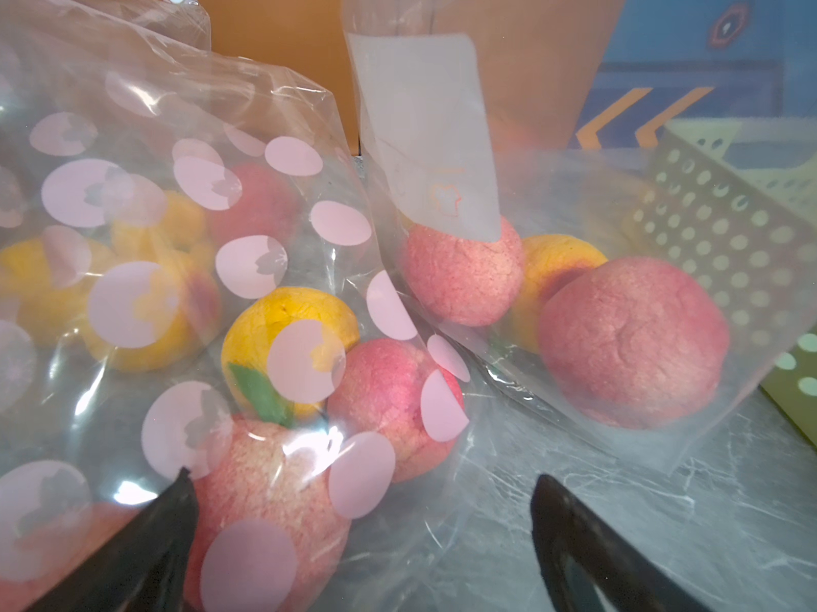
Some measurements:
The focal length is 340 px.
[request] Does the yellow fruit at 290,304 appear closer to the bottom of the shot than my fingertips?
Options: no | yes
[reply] no
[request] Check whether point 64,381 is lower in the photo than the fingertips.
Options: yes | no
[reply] no
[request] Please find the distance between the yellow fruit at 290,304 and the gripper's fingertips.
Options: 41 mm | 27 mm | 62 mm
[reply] 62 mm
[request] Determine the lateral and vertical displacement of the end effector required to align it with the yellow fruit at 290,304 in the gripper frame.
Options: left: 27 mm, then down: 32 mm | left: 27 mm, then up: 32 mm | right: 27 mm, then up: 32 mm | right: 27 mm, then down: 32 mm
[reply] left: 27 mm, then up: 32 mm
